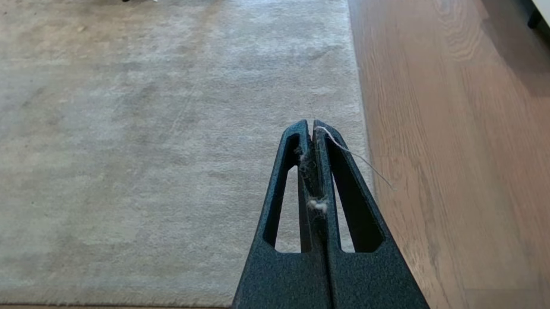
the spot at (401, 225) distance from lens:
77.7 centimeters.
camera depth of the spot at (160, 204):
82.6 centimeters.
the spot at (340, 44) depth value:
111.9 centimeters.
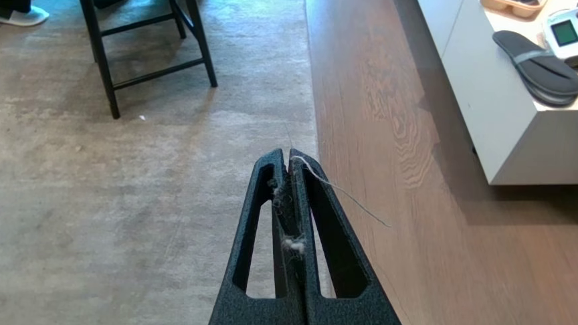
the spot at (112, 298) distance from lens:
113.7 centimeters.
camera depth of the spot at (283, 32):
196.3 centimeters.
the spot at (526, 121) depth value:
113.7 centimeters.
